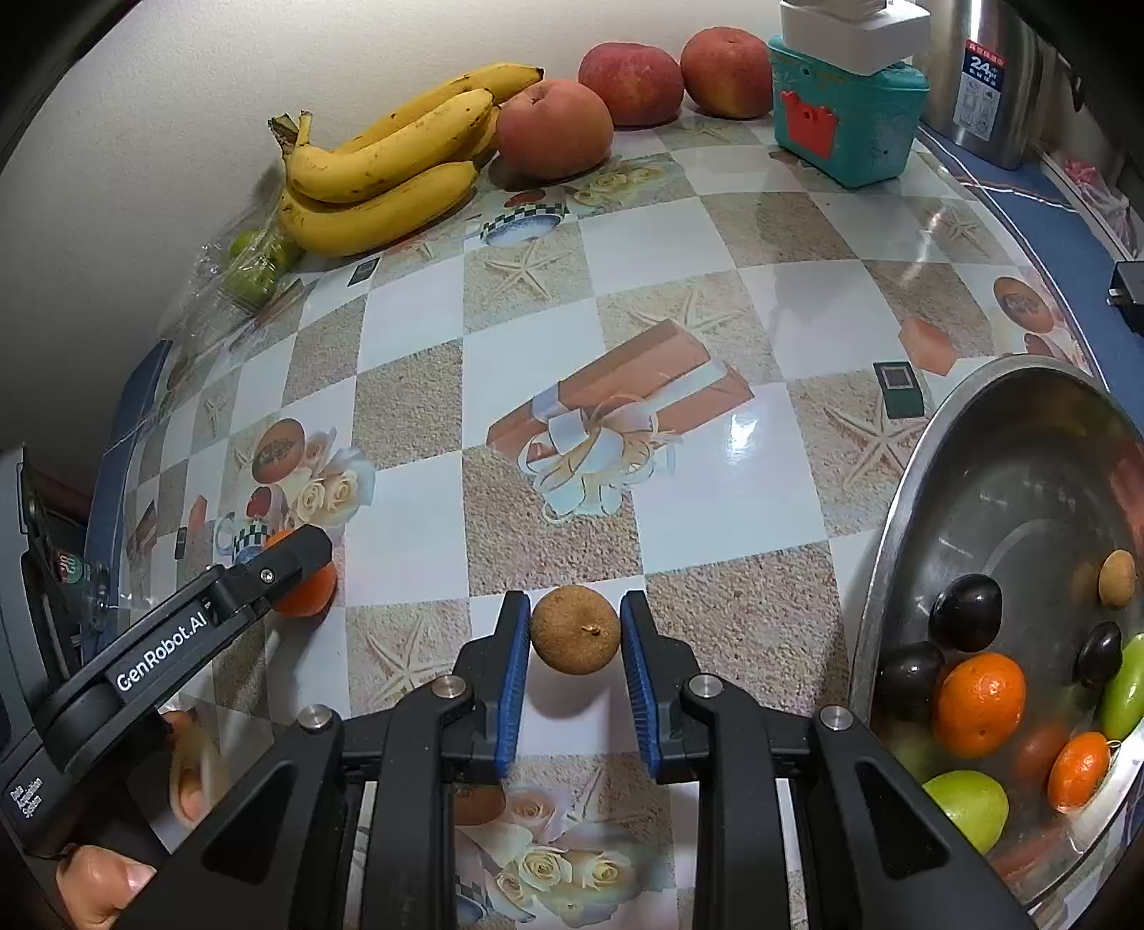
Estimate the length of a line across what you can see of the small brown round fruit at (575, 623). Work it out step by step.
True size ≈ 2.5 cm
Edges: (575, 585), (575, 674)
Size in pixels = 674 - 585 = 89 px
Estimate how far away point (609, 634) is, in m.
0.114
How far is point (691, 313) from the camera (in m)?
0.169
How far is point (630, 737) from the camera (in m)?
0.132
